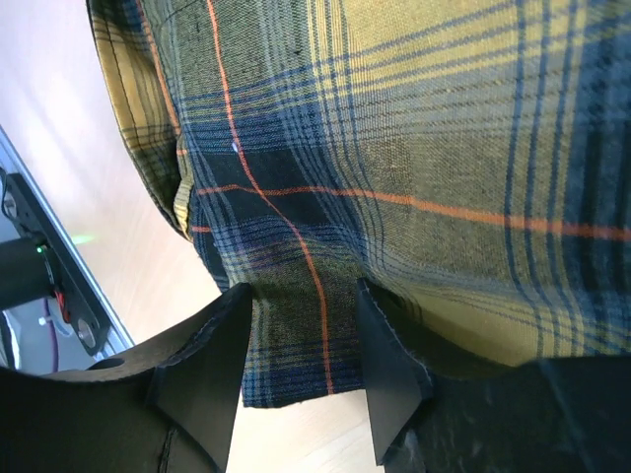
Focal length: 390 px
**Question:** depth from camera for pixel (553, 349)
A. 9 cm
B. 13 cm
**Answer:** A

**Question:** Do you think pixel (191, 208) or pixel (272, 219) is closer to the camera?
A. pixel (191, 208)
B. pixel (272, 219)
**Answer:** B

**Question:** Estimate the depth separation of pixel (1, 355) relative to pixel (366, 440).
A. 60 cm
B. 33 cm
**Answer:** B

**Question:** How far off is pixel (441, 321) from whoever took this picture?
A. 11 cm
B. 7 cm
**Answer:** A

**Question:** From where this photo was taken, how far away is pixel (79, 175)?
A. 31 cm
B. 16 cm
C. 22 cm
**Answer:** A

